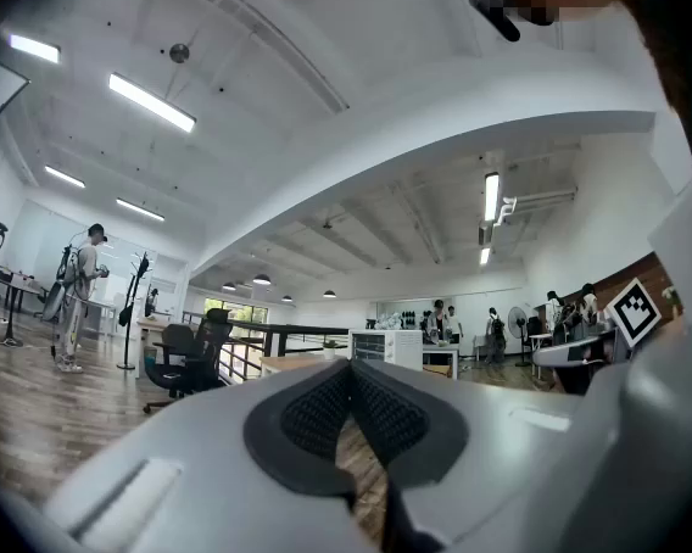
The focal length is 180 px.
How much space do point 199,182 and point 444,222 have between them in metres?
5.78

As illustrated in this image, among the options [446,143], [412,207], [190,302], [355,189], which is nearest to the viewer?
[446,143]

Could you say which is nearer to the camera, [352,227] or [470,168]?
[470,168]

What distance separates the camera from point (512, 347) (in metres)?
4.32

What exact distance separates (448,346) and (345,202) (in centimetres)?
343.1

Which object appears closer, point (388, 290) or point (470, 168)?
point (470, 168)

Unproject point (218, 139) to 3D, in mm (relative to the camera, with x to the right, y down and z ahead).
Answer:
(-2117, -2241, 2242)

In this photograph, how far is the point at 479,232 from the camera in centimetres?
319.5

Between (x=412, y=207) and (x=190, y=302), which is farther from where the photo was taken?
(x=190, y=302)

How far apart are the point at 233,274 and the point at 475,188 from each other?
26.963 ft

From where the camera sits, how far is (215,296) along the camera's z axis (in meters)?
6.25

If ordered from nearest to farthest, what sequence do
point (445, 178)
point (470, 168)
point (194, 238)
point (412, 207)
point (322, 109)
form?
point (322, 109)
point (470, 168)
point (445, 178)
point (412, 207)
point (194, 238)

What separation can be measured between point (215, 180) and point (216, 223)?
1142 millimetres

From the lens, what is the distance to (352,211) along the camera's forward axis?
4.06m

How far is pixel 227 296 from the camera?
21.247 ft

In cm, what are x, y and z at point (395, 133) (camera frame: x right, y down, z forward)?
(38.4, -113.0, 119.6)

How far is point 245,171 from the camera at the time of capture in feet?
9.81

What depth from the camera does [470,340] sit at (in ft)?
16.88

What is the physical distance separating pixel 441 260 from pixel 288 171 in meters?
5.69

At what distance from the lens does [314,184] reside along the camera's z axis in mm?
1605

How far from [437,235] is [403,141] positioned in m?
4.19

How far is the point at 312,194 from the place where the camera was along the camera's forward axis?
61.91 inches

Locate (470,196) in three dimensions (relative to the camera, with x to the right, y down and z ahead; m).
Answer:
(2.537, -1.619, 3.114)
